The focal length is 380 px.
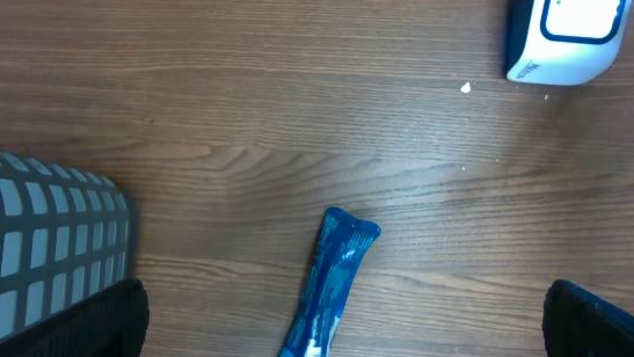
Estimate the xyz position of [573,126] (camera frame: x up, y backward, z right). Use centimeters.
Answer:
(5.7, -39.2, 28.2)

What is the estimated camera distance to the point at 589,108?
1.284ft

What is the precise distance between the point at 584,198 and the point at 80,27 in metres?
0.60

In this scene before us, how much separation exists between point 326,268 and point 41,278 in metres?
0.23

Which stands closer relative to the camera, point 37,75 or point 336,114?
point 336,114

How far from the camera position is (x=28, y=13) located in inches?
17.69

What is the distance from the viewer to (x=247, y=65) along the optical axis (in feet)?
1.39

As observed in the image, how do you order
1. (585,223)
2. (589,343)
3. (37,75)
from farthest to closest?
(37,75), (585,223), (589,343)

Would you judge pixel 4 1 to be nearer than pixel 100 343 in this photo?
No

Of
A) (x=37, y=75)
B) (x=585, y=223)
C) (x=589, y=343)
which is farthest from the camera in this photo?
(x=37, y=75)

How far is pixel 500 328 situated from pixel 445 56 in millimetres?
302

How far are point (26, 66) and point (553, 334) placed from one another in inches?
21.92

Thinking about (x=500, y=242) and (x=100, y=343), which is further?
(x=500, y=242)

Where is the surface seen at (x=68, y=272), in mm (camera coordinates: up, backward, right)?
(-70, -289, -183)

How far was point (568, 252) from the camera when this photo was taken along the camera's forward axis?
1.274 ft

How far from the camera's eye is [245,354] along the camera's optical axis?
41.4cm

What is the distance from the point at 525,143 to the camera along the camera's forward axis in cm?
39.6

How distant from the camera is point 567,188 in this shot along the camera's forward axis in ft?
1.28

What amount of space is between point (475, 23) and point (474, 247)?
248 mm

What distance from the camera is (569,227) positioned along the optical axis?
389 millimetres

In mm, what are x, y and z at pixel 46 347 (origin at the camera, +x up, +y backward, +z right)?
(-28, -66, -45)

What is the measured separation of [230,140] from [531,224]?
342mm

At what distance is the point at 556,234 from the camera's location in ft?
1.28
